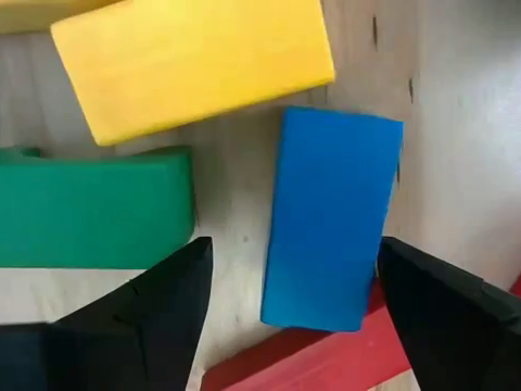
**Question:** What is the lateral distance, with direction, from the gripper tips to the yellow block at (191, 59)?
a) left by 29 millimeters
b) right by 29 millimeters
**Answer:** a

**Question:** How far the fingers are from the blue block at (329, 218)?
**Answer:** 22 millimeters

